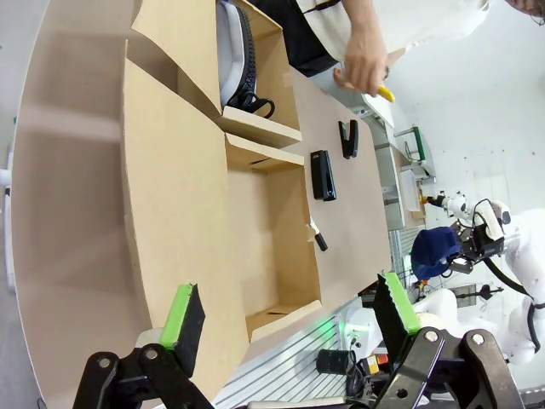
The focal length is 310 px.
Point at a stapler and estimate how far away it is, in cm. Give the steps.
Pixel: (320, 165)
Opposite edges: (317, 150), (326, 200)
Apparent span = sqrt((326 - 317)^2 + (200 - 150)^2) = 51 px
Physical span: about 12.0 cm
Distance from the camera = focal length * physical span / apparent span = 310 * 12.0 / 51 = 72.9 cm
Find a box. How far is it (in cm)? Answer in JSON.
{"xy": [218, 217], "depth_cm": 30.0}
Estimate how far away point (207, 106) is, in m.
0.358
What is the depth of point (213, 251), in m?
0.274
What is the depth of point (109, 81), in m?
0.314
